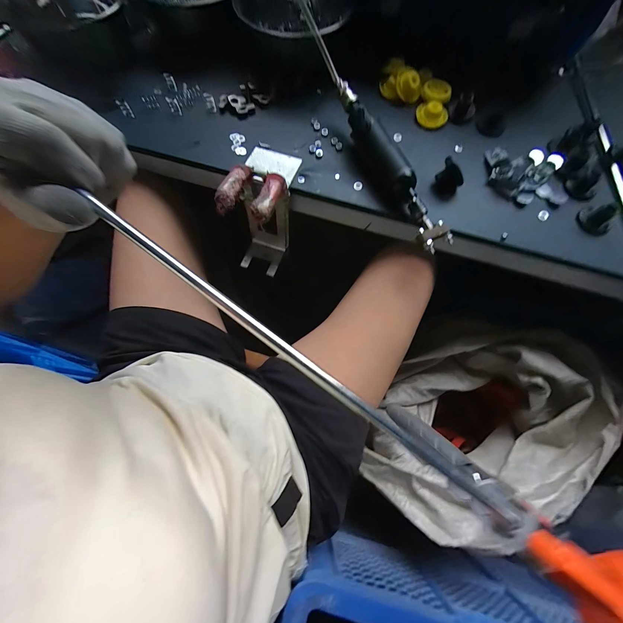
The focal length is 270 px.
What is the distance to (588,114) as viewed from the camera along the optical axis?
440 millimetres

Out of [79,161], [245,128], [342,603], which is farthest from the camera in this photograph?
[245,128]

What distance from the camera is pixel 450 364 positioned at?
0.52 meters

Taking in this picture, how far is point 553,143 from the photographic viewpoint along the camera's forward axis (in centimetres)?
43.0

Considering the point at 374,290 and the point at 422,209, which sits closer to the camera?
the point at 422,209

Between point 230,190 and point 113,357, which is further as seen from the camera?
point 113,357

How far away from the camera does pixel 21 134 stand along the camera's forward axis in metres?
0.13

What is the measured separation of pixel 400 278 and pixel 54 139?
374mm

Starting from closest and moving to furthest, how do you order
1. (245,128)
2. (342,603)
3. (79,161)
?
(79,161), (342,603), (245,128)

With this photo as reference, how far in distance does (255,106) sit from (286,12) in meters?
0.27

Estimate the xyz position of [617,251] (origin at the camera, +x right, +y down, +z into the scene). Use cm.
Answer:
(41.0, -8.1, 36.1)

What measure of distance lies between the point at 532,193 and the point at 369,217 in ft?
0.75

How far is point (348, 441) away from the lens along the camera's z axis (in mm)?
354

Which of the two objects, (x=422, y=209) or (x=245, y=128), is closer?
(x=422, y=209)

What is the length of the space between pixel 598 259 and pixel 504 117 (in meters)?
0.27

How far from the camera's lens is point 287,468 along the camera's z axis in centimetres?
30.8

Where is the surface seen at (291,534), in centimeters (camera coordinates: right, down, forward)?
(-2.2, 24.9, 30.1)

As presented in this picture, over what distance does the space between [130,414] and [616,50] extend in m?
0.99

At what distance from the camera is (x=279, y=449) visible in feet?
1.01

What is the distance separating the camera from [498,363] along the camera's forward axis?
48.6cm

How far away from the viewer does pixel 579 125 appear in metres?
0.43

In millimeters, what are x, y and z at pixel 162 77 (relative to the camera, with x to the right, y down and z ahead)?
(-231, -363, 419)

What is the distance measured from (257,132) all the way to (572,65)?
0.60 m
